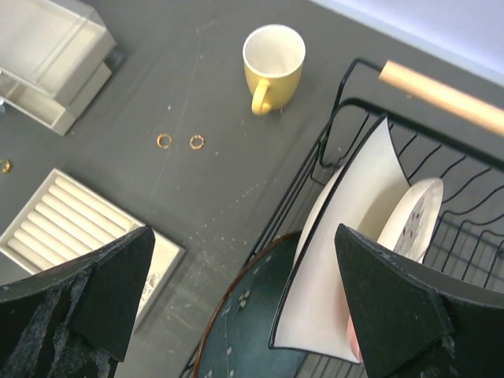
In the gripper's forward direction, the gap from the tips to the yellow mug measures thirty-five centimetres.
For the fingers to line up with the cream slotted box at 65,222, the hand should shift twenty-six centimetres to the left.
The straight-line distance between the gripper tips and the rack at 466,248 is forty-one centimetres.
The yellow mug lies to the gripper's right.
